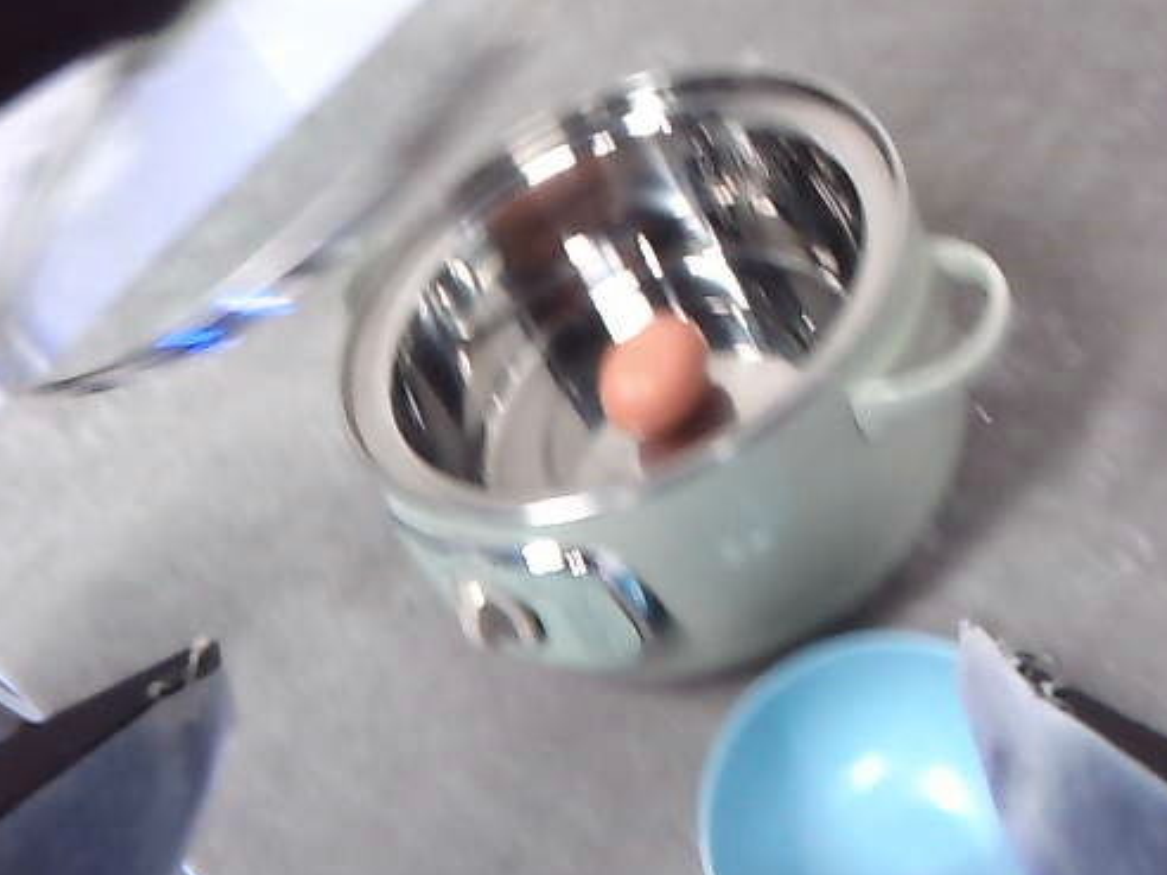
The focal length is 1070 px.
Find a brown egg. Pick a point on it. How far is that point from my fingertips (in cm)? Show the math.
Where the fingertips would meet: pixel (606, 670), depth ≈ 13.4 cm
Brown egg: pixel (653, 373), depth ≈ 44.6 cm
Forward = object depth - fingertip depth = 44.6 - 13.4 = 31.2 cm
Right of the fingertips ≈ 2.0 cm
Down from the fingertips ≈ -6.4 cm
Straight-line distance = sqrt(forward^2 + right^2 + down^2) = sqrt(31.2^2 + 2.0^2 + (-6.4)^2) = 31.9 cm
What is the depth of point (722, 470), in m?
0.340
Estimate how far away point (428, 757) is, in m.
0.474
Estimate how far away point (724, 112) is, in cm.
44.0
